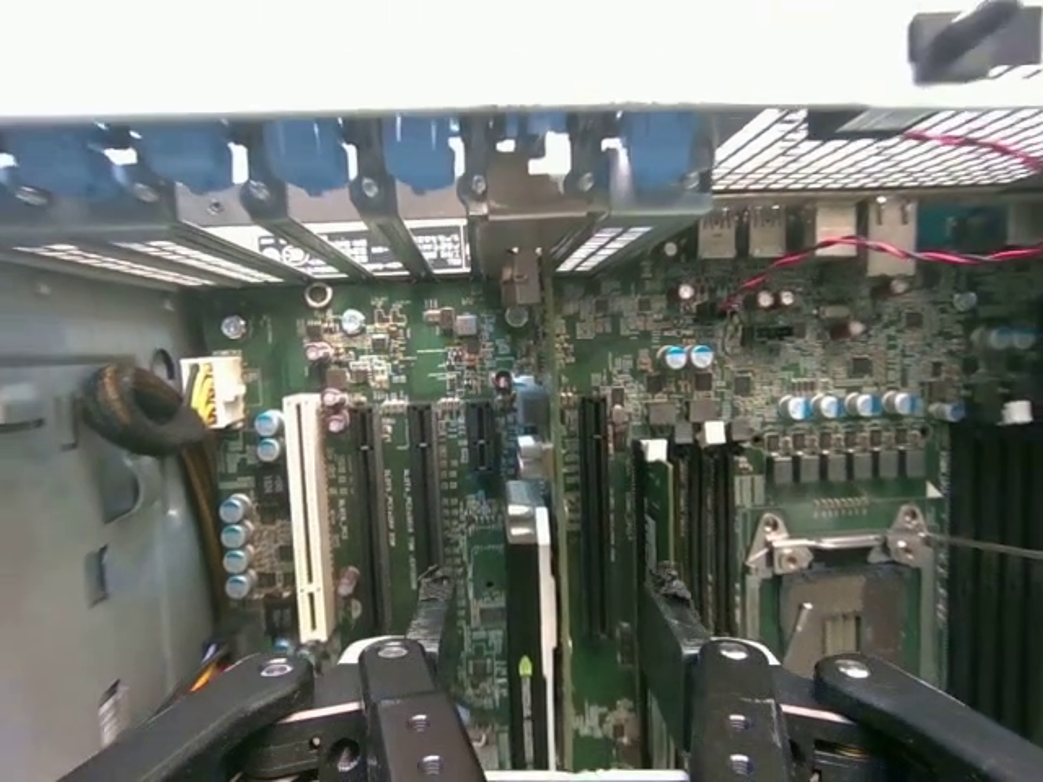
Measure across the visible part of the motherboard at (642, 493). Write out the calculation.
True span ≈ 27.0 cm
Edges: (225, 561), (946, 444)
Apparent span = √((946 - 225)² + (561 - 444)²) = 730 px
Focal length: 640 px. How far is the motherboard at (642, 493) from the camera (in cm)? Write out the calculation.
Depth = focal length · true span / apparent span = 640 · 27.0 / 730 = 23.7 cm
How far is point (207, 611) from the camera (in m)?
0.231
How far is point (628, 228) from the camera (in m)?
0.140
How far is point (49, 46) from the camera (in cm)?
7.8
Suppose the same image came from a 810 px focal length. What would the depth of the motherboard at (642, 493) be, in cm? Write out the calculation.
Depth = focal length · true span / apparent span = 810 · 27.0 / 730 = 30.0 cm
